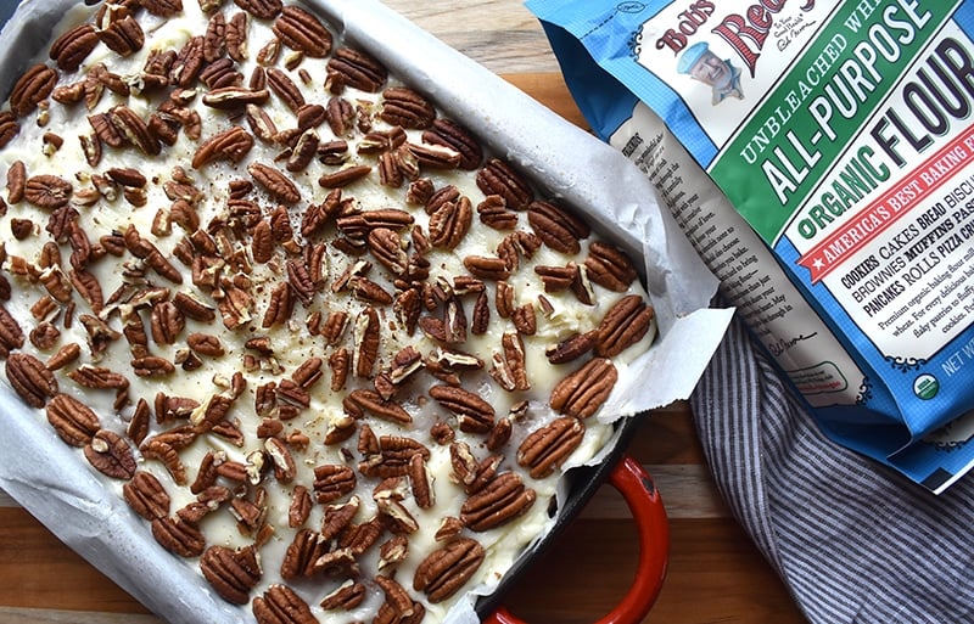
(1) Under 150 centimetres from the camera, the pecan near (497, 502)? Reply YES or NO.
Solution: YES
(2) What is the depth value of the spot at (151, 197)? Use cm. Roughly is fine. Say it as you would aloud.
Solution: sixty-six centimetres
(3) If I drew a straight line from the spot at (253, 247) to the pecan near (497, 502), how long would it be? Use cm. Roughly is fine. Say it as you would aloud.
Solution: sixteen centimetres
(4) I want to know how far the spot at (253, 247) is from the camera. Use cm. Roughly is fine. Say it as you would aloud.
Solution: sixty-five centimetres
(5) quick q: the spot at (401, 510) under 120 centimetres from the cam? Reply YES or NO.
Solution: YES
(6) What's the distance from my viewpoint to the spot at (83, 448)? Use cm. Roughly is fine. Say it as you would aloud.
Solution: sixty-five centimetres
